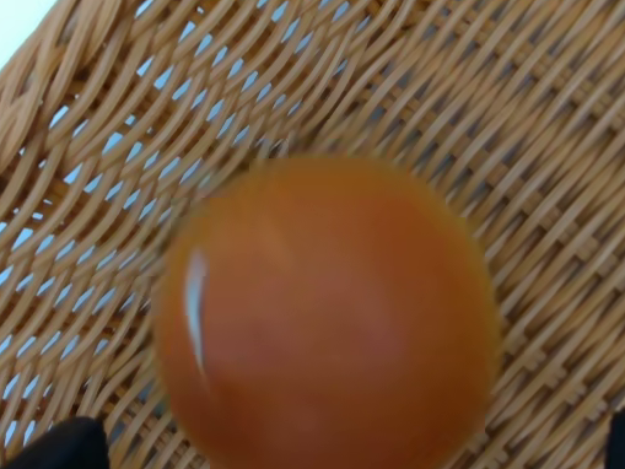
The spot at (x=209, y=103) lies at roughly 15.2 cm from the camera.
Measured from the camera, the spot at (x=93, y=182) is 14.7 cm away.
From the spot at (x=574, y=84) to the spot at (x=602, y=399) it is 6.5 cm.
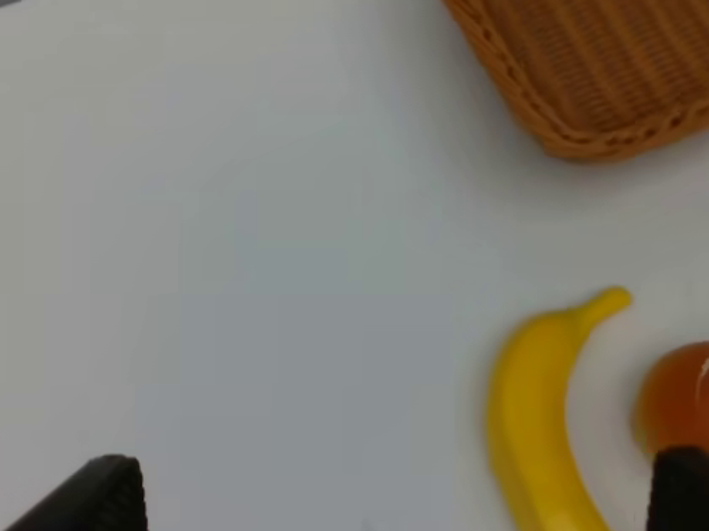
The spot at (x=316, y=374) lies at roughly 43.0 cm from the camera.
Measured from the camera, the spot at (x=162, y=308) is 44.8 cm away.
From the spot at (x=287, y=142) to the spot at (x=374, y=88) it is 6.0 cm.
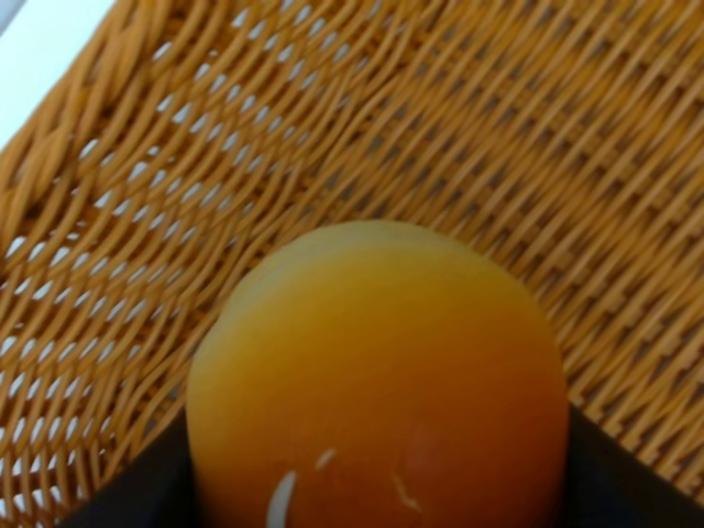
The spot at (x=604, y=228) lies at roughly 15.3 cm from the camera.
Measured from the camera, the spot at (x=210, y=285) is 17.3 cm away.
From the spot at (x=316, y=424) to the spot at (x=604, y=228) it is 10.0 cm.
